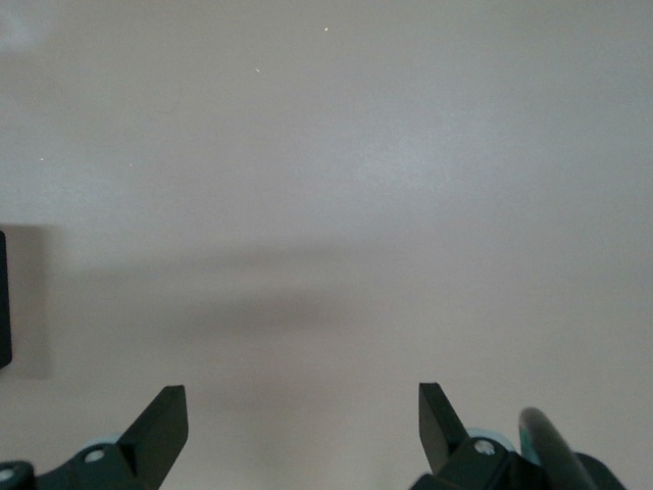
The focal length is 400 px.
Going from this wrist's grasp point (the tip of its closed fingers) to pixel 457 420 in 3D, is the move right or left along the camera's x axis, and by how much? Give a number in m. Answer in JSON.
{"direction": "right", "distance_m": 0.050}

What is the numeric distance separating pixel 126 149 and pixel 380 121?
38.4 cm

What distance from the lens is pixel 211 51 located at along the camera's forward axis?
572mm

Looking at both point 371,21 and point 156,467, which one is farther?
point 371,21

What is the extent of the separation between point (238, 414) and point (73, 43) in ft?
2.039

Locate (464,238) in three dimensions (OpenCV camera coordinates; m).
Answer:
(0.203, -0.012, 0.590)

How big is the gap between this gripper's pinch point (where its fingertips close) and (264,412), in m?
0.527

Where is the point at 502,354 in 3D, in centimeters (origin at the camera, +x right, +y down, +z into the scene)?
(26.9, 16.8, 60.9)

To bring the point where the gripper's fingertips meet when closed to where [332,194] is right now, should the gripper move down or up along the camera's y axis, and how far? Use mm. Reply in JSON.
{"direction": "up", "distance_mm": 137}

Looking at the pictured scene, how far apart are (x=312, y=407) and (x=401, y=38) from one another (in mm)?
576

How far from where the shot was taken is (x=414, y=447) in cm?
63.6

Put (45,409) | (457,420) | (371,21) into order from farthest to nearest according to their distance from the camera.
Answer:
1. (45,409)
2. (371,21)
3. (457,420)

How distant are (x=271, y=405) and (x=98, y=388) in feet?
0.950

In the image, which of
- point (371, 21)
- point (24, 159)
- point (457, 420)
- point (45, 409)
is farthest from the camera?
point (45, 409)

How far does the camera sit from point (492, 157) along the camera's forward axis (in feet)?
1.881

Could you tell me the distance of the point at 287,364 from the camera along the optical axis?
2.055 feet

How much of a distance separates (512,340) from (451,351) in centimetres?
9.5

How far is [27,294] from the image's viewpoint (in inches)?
24.75

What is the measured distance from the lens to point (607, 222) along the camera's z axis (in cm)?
57.7

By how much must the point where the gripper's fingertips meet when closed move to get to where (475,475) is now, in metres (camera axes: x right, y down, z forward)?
(0.046, -0.005, -0.070)

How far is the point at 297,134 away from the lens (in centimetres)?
58.1

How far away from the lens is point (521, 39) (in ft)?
1.808

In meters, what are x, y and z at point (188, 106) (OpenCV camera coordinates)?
(-0.209, -0.208, 0.583)

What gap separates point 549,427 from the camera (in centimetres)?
12.8

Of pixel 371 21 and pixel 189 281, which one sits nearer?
pixel 371 21

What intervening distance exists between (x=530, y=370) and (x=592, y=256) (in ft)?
0.643
